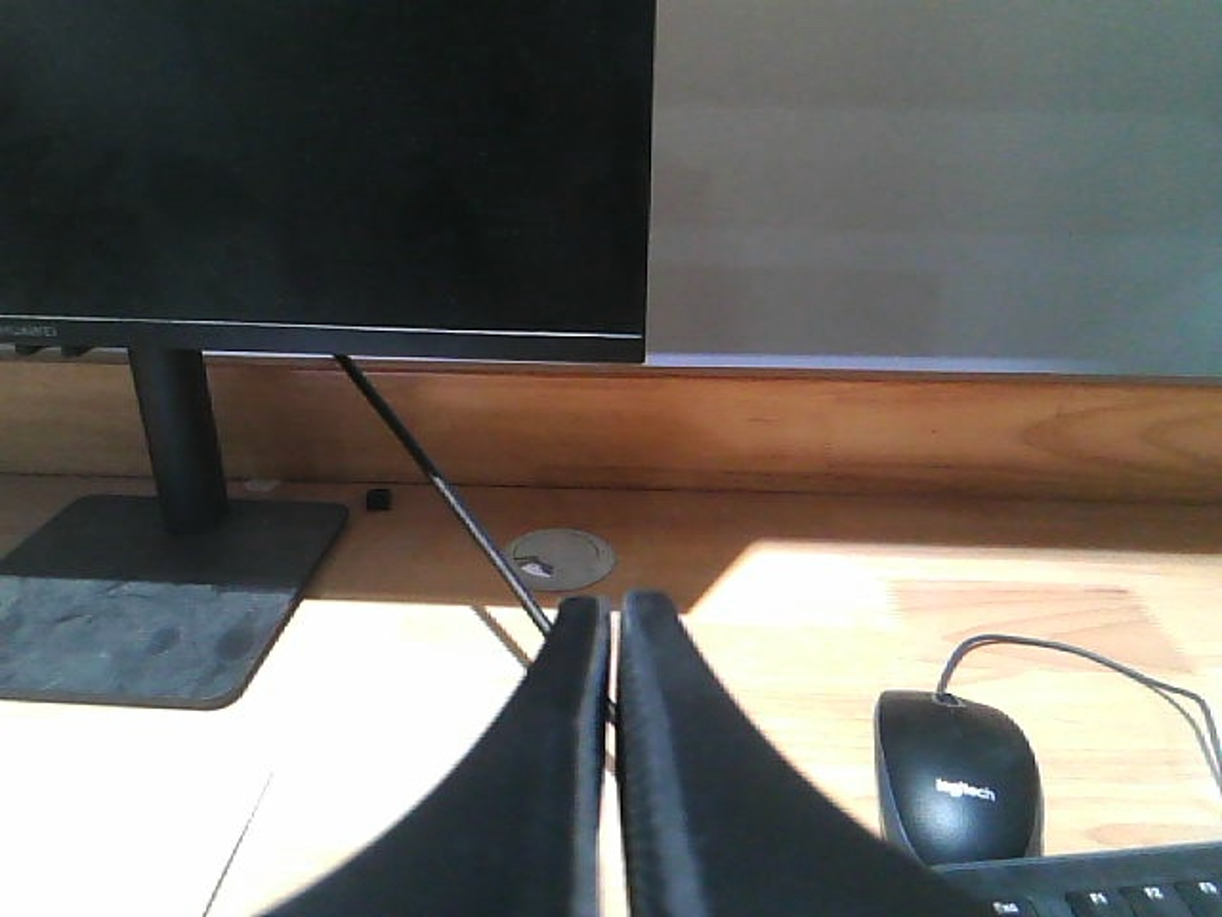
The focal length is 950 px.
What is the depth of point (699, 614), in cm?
51.0
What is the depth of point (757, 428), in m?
0.621
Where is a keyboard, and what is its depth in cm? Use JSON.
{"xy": [1148, 879], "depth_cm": 32.4}
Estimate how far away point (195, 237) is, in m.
0.401
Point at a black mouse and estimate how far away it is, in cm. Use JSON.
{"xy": [961, 801], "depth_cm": 35.8}
